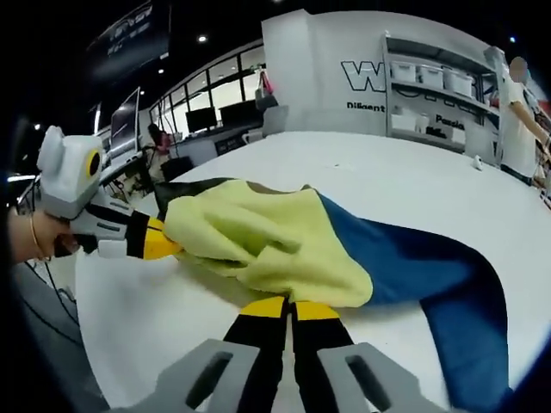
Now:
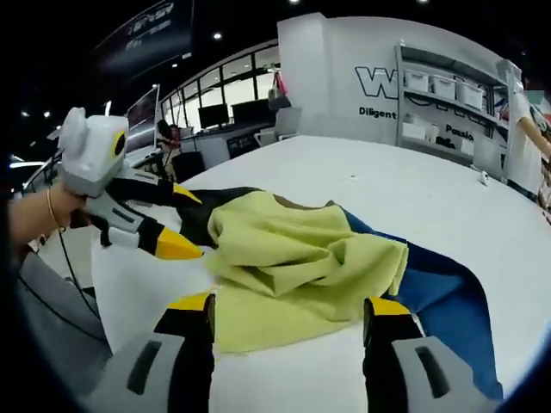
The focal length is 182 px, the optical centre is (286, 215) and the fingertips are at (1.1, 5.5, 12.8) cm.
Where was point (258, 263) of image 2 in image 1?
[221, 252]
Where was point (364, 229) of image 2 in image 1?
[342, 214]
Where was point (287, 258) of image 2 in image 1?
[251, 245]
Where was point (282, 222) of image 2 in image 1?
[252, 207]
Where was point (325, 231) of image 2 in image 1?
[298, 216]
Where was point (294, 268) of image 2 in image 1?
[260, 256]
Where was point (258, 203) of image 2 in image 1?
[229, 193]
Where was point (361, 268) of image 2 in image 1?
[336, 255]
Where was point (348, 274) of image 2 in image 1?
[321, 265]
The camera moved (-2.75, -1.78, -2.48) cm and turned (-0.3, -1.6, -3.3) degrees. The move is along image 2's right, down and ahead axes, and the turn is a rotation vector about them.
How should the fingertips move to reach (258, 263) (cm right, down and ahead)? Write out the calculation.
Match in image 1: (221, 252)
Lens distortion: too large to triangulate
Estimated depth ≈ 18.2 cm
Right of the camera ≈ -2.8 cm
Down from the camera ≈ 5.0 cm
From the fingertips = (right, down, depth) - fingertips = (-2.8, 5.0, 18.2) - (1.1, 5.5, 12.8) = (-3.9, -0.5, 5.4) cm
Between the fingers? no
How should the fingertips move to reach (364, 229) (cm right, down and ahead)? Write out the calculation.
Match in image 1: (342, 214)
Lens distortion: too large to triangulate
Estimated depth ≈ 22.9 cm
Right of the camera ≈ 10.6 cm
Down from the camera ≈ 1.8 cm
From the fingertips = (right, down, depth) - fingertips = (10.6, 1.8, 22.9) - (1.1, 5.5, 12.8) = (9.5, -3.7, 10.1) cm
Between the fingers? no
